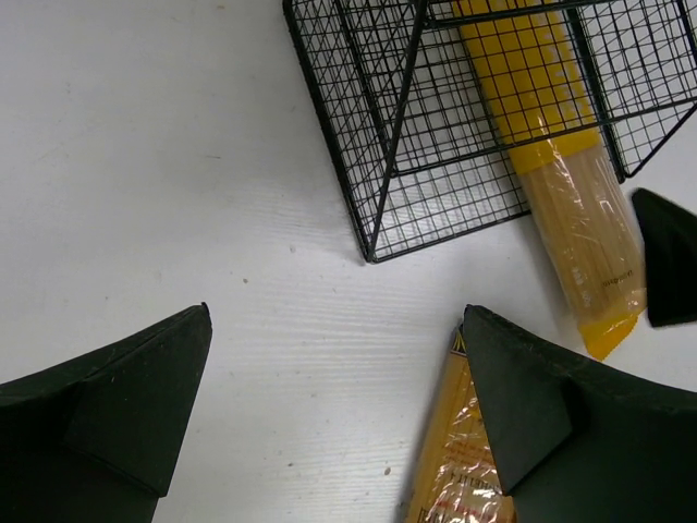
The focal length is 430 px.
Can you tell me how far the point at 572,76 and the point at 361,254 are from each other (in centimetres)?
21.7

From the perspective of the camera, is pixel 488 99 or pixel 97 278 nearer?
pixel 97 278

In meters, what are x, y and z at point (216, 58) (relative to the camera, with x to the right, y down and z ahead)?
(-0.094, -0.146, 0.295)

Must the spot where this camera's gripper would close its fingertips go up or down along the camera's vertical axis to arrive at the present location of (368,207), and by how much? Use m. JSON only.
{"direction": "up", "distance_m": 0.061}

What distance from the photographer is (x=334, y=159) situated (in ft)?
1.017

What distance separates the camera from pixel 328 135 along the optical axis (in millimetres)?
310

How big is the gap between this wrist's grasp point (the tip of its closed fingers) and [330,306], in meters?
0.154

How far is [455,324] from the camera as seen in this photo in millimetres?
326

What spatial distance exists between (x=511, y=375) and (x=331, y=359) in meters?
0.205

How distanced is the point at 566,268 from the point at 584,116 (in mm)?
120

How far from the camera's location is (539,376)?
3.57 inches

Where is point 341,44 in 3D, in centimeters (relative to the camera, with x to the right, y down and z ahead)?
(-0.8, -16.8, 31.8)

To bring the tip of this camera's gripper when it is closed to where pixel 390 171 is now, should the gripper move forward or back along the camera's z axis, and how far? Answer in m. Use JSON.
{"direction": "forward", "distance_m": 0.077}

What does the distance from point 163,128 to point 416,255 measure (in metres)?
0.198

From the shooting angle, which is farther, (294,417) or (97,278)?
(294,417)

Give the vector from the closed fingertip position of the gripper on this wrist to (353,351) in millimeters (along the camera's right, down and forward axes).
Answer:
(7, 43, 155)

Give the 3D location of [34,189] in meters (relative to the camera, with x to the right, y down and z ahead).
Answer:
(-0.196, -0.049, 0.261)

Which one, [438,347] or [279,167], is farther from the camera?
[438,347]

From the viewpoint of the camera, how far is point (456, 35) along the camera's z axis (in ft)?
1.129

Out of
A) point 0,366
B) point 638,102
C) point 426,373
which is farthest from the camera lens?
point 638,102

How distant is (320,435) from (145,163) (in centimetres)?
21.7

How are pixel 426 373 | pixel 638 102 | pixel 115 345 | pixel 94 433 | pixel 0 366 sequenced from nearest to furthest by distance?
1. pixel 94 433
2. pixel 115 345
3. pixel 0 366
4. pixel 426 373
5. pixel 638 102

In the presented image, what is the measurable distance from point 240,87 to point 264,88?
17 mm

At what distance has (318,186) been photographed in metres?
0.307

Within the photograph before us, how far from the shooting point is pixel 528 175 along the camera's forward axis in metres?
0.325

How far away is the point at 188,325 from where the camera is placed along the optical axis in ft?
0.433

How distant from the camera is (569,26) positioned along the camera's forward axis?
371 millimetres
